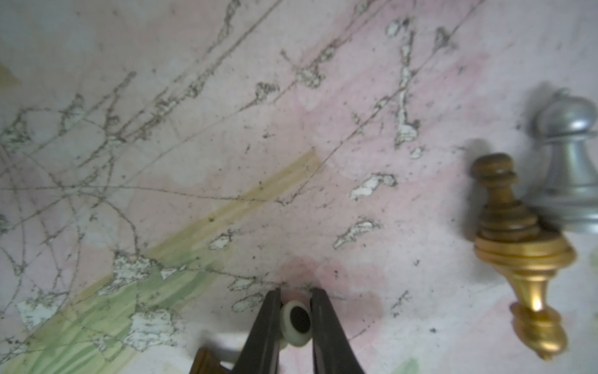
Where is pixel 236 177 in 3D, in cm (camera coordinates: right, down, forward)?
(-2.4, -0.4, 8.3)

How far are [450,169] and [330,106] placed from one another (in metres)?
0.052

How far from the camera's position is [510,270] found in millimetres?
75

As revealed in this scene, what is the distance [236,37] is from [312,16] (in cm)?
2.6

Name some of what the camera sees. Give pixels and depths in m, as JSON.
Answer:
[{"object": "mat", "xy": [225, 143], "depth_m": 0.080}]

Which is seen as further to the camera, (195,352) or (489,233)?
(195,352)

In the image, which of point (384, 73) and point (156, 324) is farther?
point (156, 324)

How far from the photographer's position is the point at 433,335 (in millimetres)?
103

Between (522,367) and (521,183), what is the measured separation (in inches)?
3.53

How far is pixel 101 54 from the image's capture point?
0.072 meters

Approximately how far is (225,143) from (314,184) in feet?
0.120

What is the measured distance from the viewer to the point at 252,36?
7.1cm

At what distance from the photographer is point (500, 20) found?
0.231 ft

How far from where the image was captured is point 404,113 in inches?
3.06

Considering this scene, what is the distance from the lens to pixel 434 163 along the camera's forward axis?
0.082m

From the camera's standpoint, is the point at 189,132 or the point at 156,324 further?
the point at 156,324

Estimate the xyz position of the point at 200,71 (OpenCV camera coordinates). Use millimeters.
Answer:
(-34, -38, 73)

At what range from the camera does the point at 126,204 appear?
0.086m
